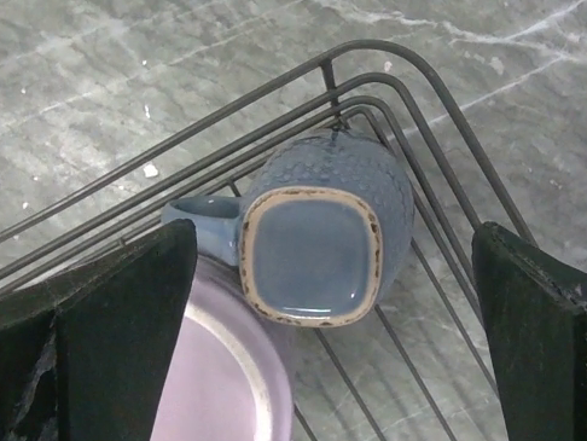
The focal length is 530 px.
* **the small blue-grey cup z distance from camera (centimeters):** 15.2
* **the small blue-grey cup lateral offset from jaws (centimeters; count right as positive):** -0.6
